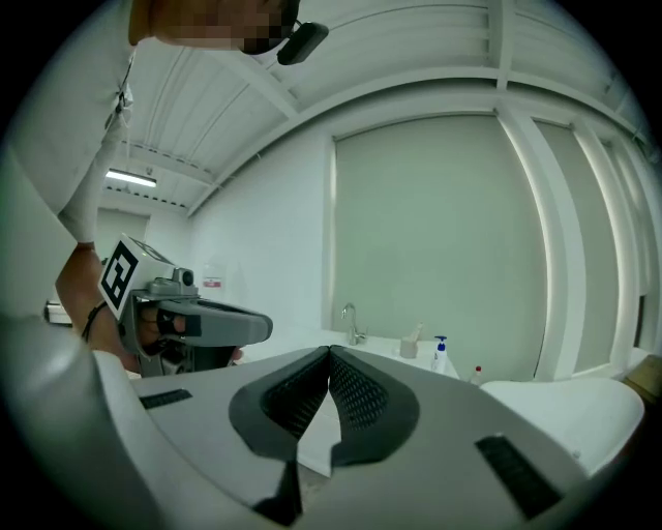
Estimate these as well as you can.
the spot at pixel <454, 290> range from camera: 33.3 inches
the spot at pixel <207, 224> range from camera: 88.3 inches
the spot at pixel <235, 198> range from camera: 72.6 inches
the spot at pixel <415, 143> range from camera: 41.0 inches
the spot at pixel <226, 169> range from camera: 69.2 inches
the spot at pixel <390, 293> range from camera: 40.5 inches
